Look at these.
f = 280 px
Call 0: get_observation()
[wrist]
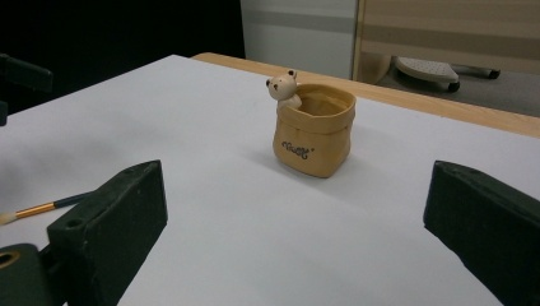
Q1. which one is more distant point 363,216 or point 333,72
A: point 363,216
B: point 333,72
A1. B

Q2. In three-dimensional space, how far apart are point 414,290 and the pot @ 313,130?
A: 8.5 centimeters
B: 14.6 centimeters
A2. B

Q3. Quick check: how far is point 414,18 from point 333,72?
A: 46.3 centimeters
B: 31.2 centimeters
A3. A

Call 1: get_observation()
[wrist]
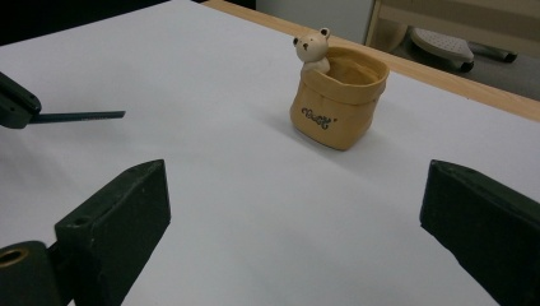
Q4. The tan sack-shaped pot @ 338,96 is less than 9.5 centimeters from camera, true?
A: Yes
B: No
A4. B

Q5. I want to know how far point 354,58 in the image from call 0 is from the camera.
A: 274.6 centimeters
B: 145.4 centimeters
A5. B

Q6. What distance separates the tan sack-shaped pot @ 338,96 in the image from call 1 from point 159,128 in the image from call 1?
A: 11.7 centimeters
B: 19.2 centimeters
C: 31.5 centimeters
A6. B

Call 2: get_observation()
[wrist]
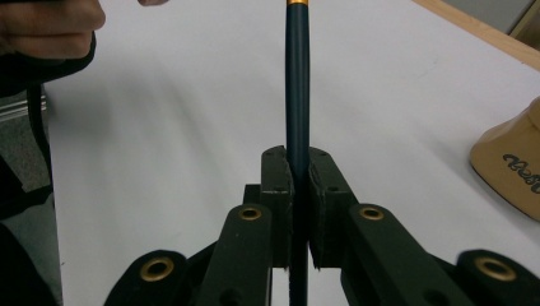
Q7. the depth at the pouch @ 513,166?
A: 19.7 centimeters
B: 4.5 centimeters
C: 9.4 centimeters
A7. A

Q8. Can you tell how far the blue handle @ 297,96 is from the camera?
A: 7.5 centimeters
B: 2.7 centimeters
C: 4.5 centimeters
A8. A

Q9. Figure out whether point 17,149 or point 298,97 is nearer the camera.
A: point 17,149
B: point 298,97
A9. B

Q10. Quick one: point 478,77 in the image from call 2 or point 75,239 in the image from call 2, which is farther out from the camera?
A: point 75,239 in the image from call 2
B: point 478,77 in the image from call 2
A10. B

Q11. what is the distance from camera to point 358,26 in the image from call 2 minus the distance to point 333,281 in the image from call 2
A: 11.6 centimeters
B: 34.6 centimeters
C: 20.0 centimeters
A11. C

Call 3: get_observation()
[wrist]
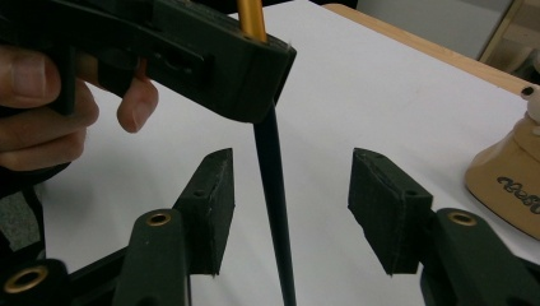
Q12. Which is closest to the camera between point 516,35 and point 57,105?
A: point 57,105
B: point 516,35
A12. A

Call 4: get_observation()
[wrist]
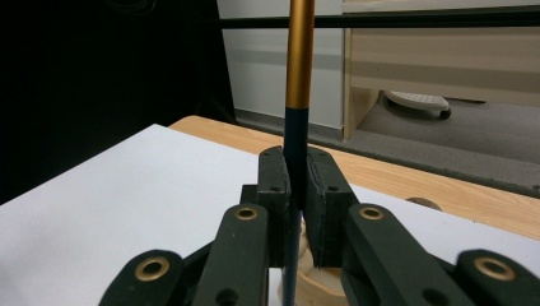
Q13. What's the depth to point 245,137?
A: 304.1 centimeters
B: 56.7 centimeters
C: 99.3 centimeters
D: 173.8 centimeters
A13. B

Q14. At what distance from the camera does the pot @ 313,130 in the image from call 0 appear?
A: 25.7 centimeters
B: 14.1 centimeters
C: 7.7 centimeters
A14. A

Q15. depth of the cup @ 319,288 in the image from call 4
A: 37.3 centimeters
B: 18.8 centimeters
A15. B

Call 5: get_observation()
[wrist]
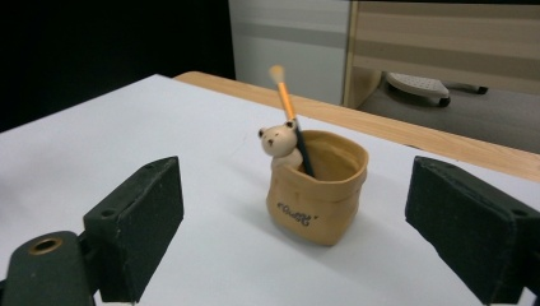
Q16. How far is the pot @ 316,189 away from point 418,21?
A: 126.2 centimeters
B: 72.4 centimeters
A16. A

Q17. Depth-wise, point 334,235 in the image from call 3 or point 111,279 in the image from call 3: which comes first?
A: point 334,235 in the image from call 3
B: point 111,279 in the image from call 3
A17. B

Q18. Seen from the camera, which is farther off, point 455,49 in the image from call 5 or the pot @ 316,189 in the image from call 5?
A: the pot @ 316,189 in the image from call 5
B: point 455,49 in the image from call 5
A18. B

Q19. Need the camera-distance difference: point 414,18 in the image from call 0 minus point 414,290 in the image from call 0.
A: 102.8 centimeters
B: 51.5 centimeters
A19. A

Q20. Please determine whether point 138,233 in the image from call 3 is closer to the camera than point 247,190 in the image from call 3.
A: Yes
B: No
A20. A

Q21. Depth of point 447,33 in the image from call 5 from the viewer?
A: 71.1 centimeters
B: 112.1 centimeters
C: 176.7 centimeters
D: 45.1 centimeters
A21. B

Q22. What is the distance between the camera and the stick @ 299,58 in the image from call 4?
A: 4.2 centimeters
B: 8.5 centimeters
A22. B

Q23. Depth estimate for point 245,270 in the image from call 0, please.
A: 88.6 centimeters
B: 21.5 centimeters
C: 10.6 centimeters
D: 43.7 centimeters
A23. B

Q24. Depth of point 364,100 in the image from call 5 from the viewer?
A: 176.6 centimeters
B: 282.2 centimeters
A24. A

